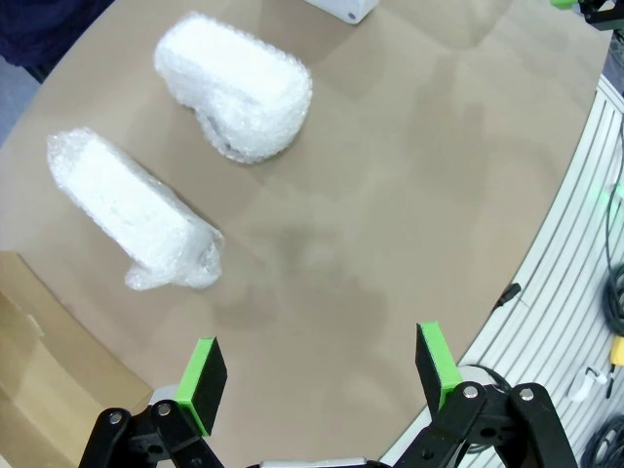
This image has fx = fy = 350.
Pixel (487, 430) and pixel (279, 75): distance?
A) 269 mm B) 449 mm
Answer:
A
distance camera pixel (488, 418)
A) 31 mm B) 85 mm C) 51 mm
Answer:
B
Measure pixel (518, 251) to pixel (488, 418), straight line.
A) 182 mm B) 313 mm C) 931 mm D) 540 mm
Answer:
B
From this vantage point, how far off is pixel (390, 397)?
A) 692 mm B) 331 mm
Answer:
B
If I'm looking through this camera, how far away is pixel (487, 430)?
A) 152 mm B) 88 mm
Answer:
B
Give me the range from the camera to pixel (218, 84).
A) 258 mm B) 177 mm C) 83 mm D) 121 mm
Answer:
A
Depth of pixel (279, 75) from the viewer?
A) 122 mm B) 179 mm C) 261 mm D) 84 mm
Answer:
C
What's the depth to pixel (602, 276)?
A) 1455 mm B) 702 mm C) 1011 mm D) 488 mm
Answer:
D
